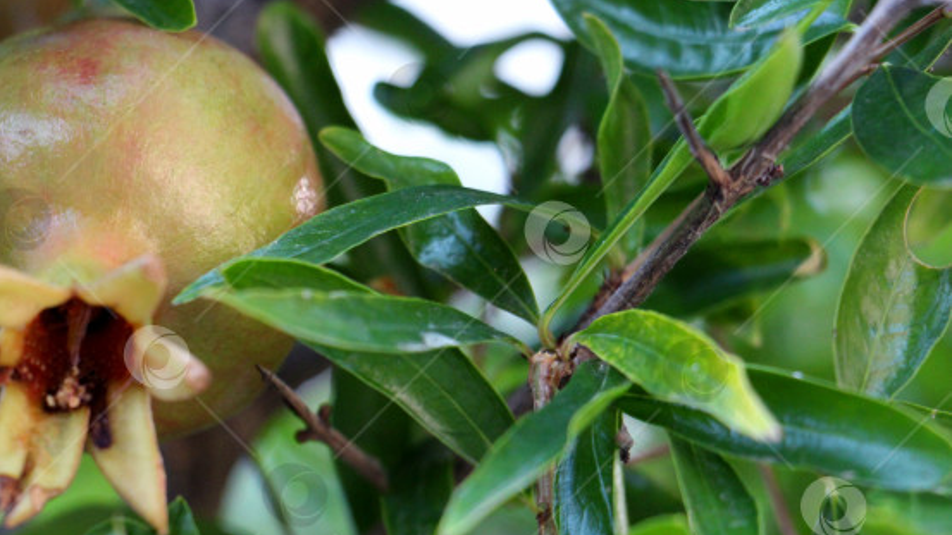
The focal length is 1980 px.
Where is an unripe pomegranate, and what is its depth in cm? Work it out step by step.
Location: (88, 246)
Edges: (16, 522), (147, 30)
Span in the image = sqrt((147 - 16)^2 + (522 - 30)^2) = 509 px
True span: about 8.8 cm
Distance = focal length * true span / span in the image = 1980 * 8.8 / 509 = 34.2 cm
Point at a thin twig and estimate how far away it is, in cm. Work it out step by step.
Location: (327, 434)
Edges: (255, 367), (388, 489)
Span in the image = sqrt((388 - 255)^2 + (489 - 367)^2) = 180 px
True span: about 3.4 cm
Distance = focal length * true span / span in the image = 1980 * 3.4 / 180 = 37.4 cm
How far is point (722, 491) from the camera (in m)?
0.320
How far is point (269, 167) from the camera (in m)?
0.355
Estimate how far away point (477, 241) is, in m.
0.361
